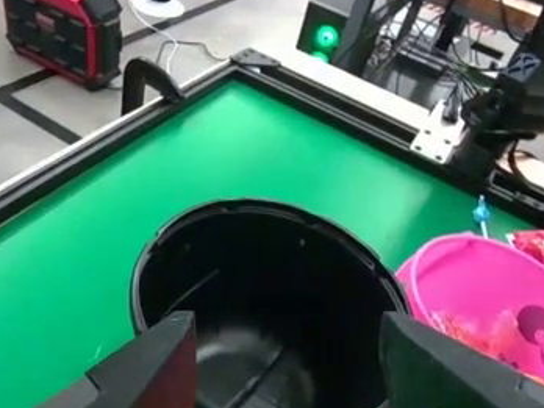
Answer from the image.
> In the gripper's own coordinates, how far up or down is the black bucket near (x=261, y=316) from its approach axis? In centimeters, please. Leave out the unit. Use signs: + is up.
-14.2
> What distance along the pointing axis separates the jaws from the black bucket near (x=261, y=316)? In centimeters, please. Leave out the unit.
28.5
